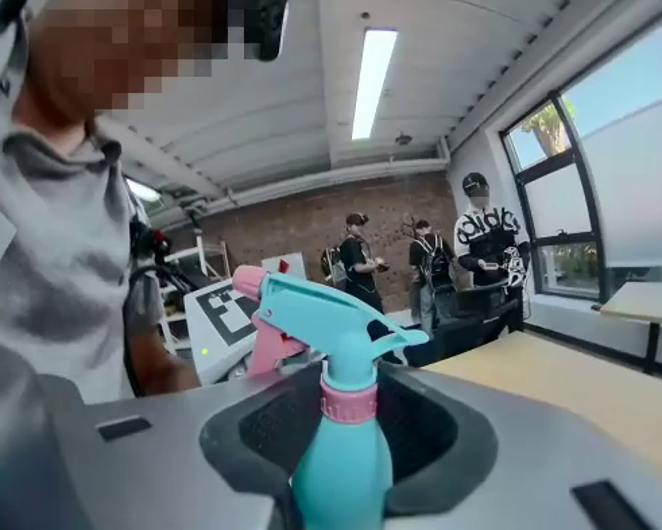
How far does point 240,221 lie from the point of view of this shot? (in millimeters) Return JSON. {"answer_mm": 3294}
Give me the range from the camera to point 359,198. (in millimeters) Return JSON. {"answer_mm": 3205}
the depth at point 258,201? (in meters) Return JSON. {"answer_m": 3.194}
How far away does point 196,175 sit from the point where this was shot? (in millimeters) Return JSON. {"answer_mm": 2451}
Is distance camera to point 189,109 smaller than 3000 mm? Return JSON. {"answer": true}
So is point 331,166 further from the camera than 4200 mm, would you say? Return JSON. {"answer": false}
